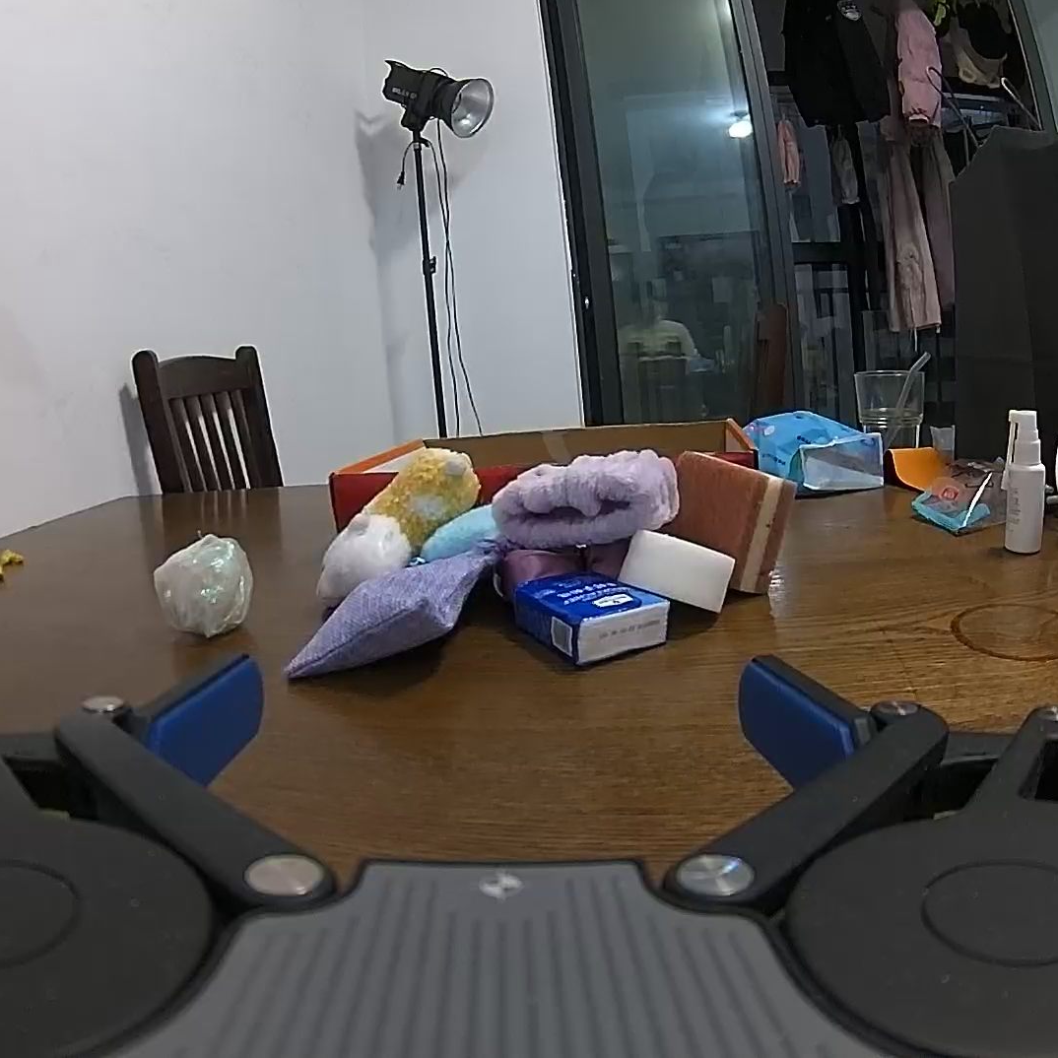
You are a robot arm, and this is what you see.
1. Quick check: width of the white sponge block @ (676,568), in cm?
3.1 centimeters
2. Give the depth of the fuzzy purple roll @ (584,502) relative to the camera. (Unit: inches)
15.6 inches
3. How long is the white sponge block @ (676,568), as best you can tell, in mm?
56 millimeters
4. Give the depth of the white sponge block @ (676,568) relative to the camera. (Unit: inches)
14.6 inches
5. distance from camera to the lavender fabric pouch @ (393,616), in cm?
34.1 centimeters
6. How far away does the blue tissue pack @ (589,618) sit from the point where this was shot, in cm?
34.1 centimeters
